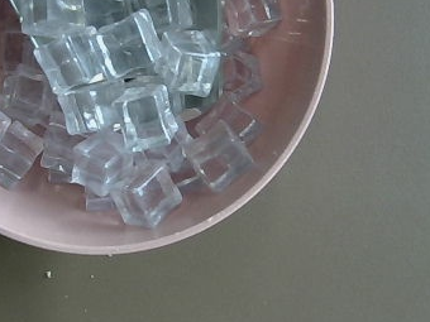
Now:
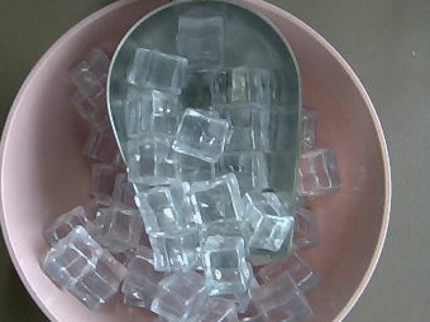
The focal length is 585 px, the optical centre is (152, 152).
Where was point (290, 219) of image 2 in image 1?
[216, 55]
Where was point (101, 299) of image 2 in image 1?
[18, 177]
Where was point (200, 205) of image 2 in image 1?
[110, 51]
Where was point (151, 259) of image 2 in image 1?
[64, 123]
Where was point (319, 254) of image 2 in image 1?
[262, 102]
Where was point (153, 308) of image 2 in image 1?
[75, 179]
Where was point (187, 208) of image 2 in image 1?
[96, 57]
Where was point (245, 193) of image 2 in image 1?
[164, 33]
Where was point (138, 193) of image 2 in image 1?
[38, 47]
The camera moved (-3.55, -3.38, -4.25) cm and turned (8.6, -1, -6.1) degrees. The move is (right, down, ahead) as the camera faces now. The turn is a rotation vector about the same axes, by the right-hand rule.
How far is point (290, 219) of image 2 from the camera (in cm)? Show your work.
Match in image 1: (216, 55)
Lens distortion: small
Without the rotation = (216, 55) rotated by (-8.6, 1, 6.1) degrees = (231, 151)
Shift in y = 151 - 219 = -68 px
Pixels from centre = 151 - 152 = -1 px
Depth = (focal length · move down - pixels from centre · move ahead) / shift = (585 · (-3.38) - (-1) · (-4.25)) / (-68) = (-1977.3 - 4.25) / (-68) = -1981.55 / (-68) = 29.1 cm
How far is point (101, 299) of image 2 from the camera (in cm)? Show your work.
Match in image 1: (18, 177)
Lens distortion: small
Without the rotation = (18, 177) rotated by (-8.6, 1, 6.1) degrees = (20, 252)
Shift in x = 20 - 101 = -81 px
Pixels from centre = 20 - 152 = -132 px
Depth = (focal length · move right - pixels from centre · move ahead) / shift = (585 · (-3.55) - (-132) · (-4.25)) / (-81) = (-2076.75 - 561) / (-81) = -2637.75 / (-81) = 32.6 cm
